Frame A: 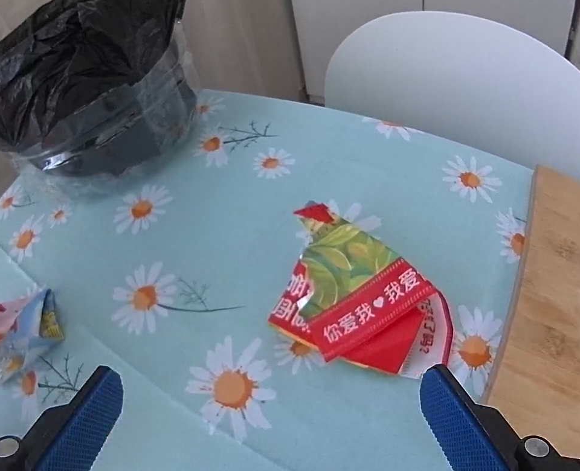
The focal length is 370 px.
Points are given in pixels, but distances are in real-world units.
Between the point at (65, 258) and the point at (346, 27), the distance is 50.3 in.
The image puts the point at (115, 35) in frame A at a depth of 8.8 in.
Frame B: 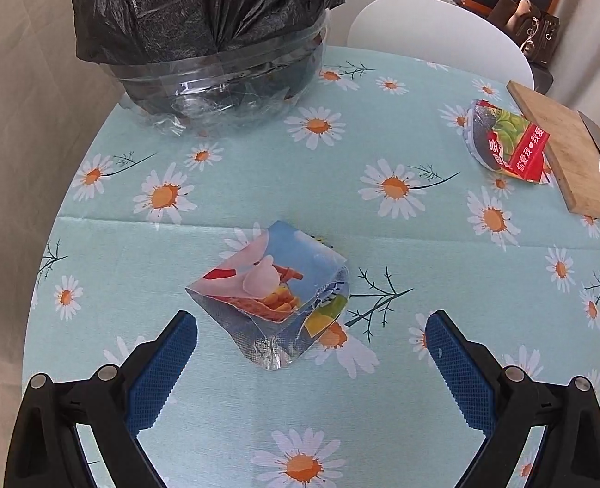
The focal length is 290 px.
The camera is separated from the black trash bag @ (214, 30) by 5.3 in.
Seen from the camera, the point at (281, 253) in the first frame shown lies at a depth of 11.0 in.
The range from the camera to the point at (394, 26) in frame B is 15.0 in.
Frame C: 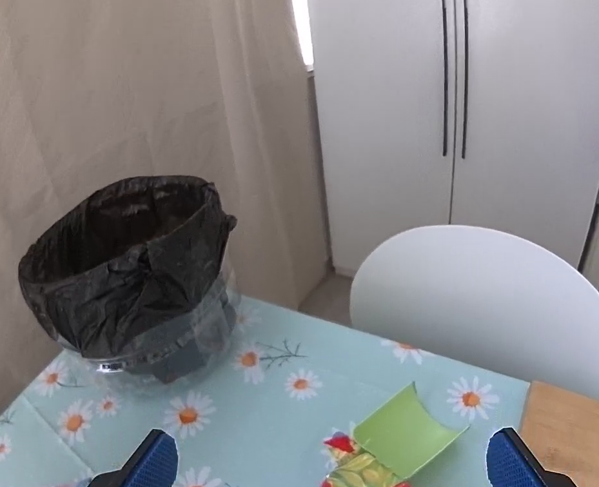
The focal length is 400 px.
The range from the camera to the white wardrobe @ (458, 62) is 41.9 in.
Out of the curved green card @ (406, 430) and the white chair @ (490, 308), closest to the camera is the curved green card.
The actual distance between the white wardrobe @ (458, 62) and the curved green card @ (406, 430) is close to 43.8 in.
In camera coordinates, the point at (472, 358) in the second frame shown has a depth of 2.8 in.
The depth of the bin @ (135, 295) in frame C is 12.3 in.
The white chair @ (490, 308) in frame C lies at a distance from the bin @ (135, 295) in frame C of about 16.2 in.
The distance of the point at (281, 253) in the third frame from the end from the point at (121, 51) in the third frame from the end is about 7.8 in.
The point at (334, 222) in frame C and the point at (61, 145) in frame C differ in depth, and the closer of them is the point at (61, 145) in frame C.
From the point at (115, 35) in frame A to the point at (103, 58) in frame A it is 0.7 in.
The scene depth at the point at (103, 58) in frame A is 9.0 in.
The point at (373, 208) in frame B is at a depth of 8.8 in.
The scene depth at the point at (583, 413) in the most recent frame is 11.4 in.
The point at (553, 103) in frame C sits 37.7 in from the camera.
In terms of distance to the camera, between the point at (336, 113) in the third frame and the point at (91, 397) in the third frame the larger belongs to the point at (336, 113) in the third frame.
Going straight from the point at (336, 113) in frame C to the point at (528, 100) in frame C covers 25.9 in.
